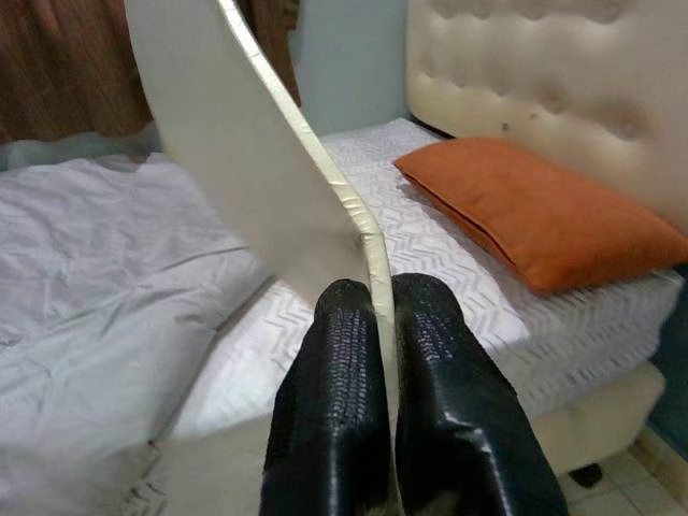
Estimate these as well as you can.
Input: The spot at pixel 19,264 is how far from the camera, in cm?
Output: 77.6 centimeters
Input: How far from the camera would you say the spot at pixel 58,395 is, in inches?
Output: 18.0 inches
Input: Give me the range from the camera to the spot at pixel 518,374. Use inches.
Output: 23.3 inches
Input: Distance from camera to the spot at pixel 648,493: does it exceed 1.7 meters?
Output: nope
